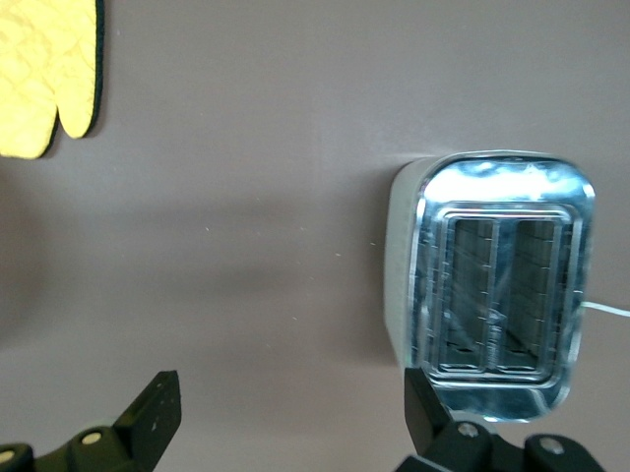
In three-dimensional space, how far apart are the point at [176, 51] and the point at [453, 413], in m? Approximately 0.525 m
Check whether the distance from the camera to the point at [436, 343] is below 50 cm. Yes
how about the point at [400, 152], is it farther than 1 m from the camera No
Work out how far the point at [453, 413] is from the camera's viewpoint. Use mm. Approximately 354 mm
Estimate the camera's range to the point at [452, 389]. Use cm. Approximately 35.2 cm
